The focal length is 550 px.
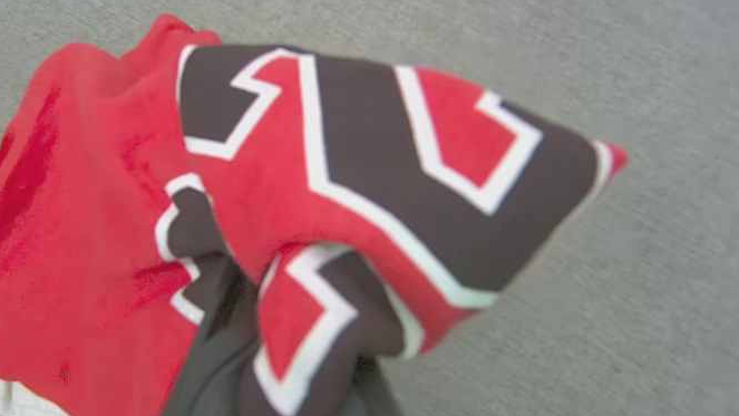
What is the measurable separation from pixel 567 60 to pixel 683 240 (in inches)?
3.70

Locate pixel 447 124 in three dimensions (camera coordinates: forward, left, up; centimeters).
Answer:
(7.8, -1.0, 1.1)

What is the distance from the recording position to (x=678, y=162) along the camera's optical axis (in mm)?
261

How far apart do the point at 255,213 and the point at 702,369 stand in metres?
0.217

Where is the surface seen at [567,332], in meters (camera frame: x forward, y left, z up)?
(0.227, -0.076, -0.049)

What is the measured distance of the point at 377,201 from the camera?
0.071 m

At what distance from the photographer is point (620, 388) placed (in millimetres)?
223

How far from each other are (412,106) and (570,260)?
17.8cm

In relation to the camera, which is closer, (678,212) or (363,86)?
(363,86)

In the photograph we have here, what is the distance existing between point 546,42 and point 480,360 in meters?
0.153

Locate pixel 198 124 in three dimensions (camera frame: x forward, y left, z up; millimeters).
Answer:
(88, 29, 14)

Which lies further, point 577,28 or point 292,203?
point 577,28

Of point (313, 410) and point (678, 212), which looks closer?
point (313, 410)

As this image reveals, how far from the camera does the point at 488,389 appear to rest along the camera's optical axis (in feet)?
0.710

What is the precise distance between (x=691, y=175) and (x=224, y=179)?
238 mm

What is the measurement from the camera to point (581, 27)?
284 millimetres

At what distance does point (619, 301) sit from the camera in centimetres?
23.4

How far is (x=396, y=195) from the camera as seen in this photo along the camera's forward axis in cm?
7.1

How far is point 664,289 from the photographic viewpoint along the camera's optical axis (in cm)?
23.8

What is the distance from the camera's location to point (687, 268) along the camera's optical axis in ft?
0.797
